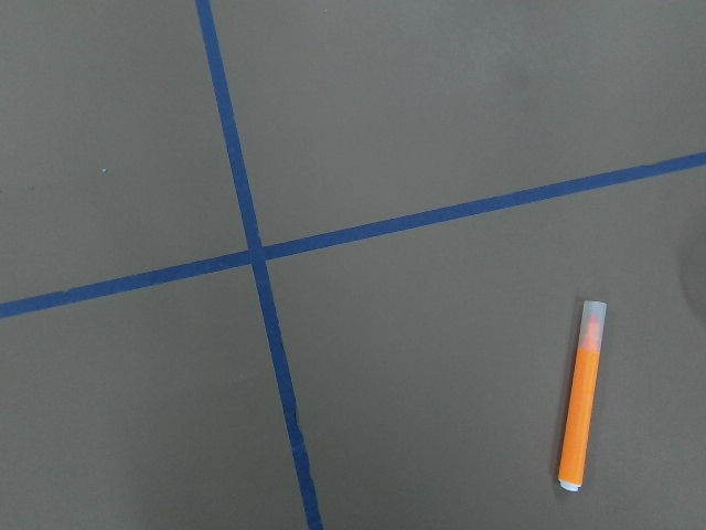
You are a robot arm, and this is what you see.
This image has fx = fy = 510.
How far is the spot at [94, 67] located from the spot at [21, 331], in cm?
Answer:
About 19.7 centimeters
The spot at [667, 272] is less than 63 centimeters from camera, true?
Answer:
Yep
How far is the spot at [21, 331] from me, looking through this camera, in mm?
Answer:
About 357 millimeters
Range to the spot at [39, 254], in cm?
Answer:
About 36.2 centimeters
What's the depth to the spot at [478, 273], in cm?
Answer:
About 37.9 centimeters
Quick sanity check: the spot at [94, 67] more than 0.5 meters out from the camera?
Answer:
Nope
